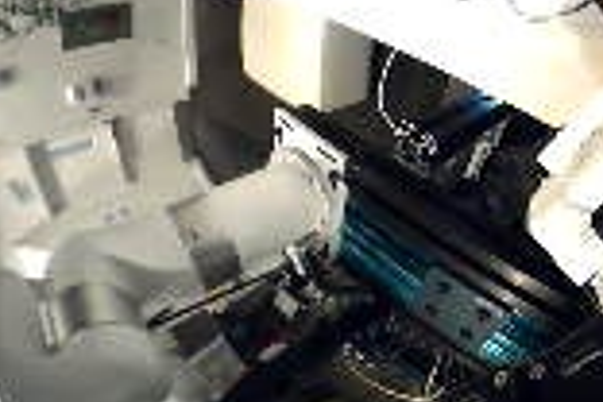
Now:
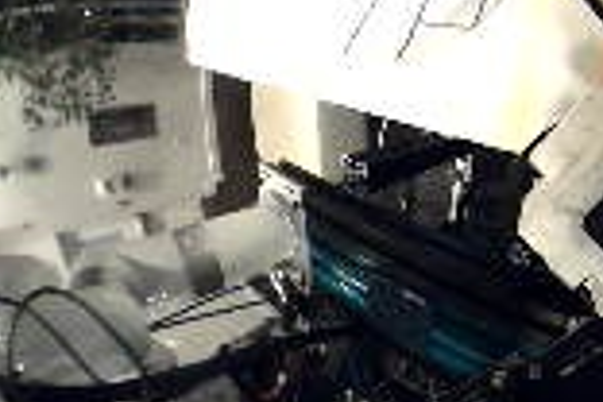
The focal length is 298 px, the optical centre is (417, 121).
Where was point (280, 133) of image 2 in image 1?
[274, 44]
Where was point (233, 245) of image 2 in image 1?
[254, 219]
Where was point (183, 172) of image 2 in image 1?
[157, 75]
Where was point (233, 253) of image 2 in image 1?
[253, 227]
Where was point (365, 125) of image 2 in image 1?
[369, 49]
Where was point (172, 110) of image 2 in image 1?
[149, 8]
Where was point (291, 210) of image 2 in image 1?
[327, 181]
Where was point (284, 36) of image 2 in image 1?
out of view
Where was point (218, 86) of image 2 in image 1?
out of view
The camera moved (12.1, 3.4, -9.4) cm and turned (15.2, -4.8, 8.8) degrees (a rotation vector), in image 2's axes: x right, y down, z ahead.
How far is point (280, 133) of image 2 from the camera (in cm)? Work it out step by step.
Same point in image 1: (274, 44)
Lens distortion: too large to triangulate
Estimated depth ≈ 127.5 cm
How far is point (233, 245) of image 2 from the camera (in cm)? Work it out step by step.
Same point in image 1: (254, 219)
Lens distortion: too large to triangulate
Estimated depth ≈ 34.1 cm
